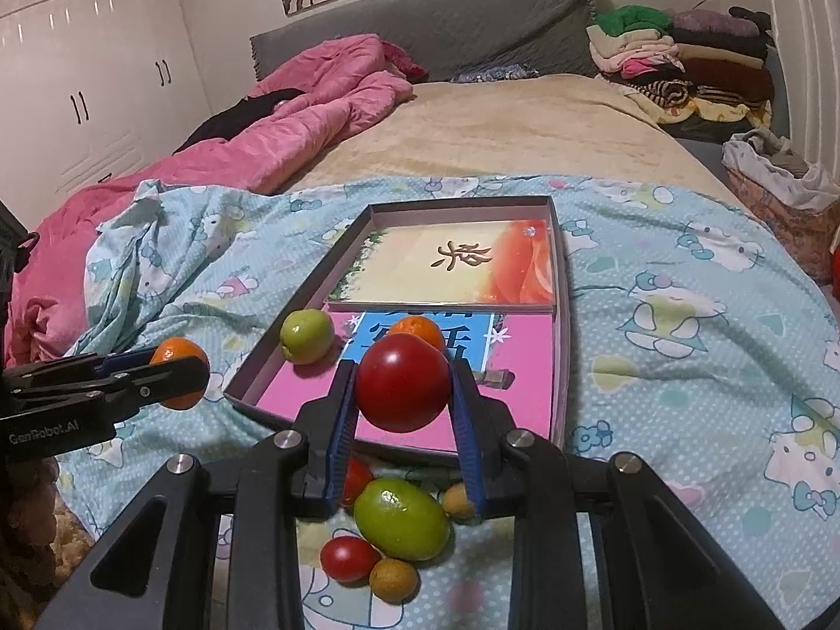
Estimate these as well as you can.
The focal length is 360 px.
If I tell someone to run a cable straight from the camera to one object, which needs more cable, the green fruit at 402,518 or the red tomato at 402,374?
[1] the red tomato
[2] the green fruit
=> 2
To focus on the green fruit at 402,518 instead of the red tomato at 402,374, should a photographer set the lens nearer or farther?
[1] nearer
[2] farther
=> 2
